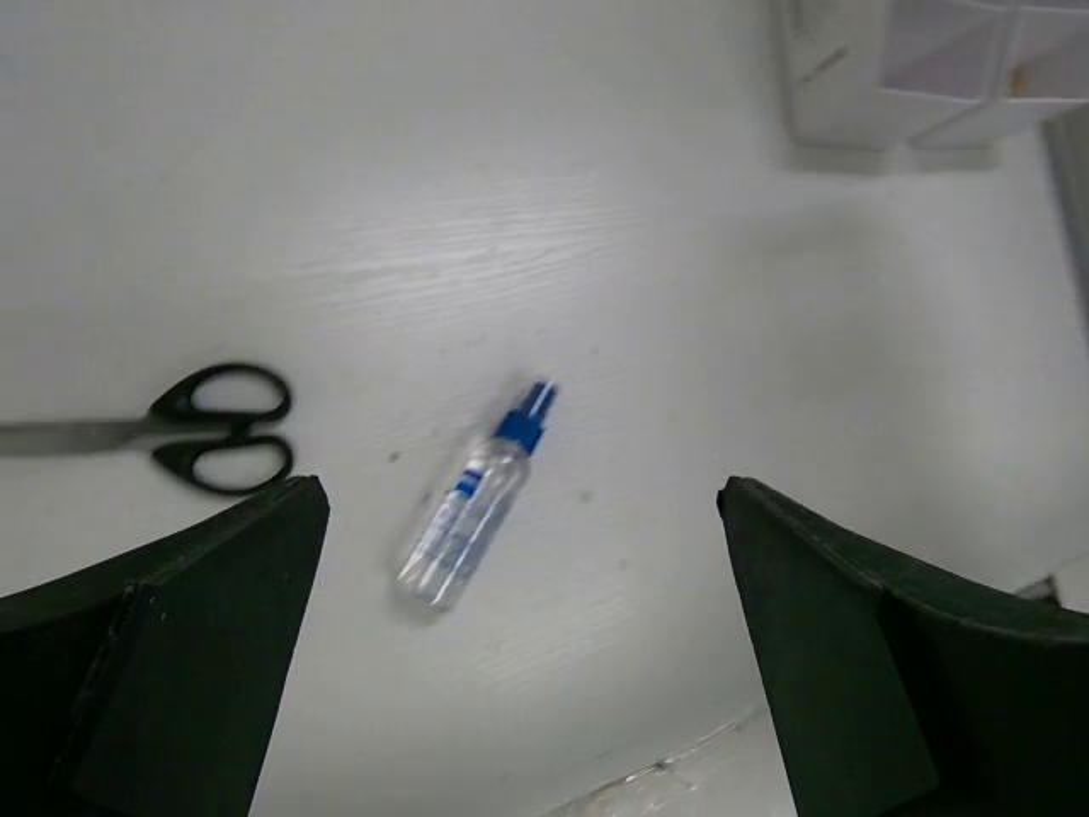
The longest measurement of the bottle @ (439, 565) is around 131mm.
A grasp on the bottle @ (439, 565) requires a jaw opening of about 30mm.
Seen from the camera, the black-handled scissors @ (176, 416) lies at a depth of 305mm.
